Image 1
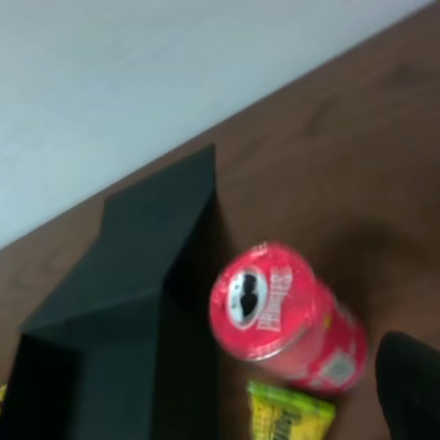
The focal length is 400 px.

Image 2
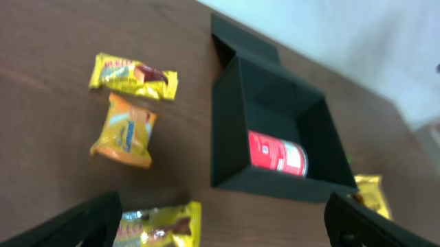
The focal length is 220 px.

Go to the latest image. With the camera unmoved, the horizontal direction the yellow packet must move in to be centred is right.
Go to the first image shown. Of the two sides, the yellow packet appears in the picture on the right.
